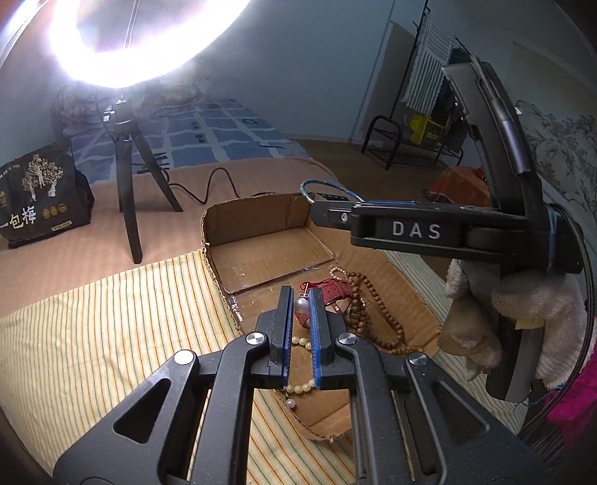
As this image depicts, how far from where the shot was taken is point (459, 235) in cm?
7.4

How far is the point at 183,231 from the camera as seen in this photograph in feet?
1.007

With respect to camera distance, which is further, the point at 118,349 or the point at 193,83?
the point at 193,83

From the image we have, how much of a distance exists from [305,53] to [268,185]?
1.471 meters

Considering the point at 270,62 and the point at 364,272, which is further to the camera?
the point at 270,62

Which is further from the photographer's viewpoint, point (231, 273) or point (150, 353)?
point (231, 273)

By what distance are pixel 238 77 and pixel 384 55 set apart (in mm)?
1326

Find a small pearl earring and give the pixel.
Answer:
(302, 305)

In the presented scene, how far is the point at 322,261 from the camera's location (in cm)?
30.7

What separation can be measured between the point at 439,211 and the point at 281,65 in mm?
1684

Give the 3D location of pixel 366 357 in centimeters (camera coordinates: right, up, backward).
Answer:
(2.4, -4.2, -7.0)

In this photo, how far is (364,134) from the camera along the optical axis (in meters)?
2.024

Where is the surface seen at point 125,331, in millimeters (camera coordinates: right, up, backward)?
(-180, -100, -173)

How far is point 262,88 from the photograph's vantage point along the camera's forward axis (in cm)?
134.4

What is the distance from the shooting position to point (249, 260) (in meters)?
0.281

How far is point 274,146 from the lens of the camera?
0.656m

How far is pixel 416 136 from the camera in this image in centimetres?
174.7

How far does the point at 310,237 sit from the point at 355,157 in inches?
62.19
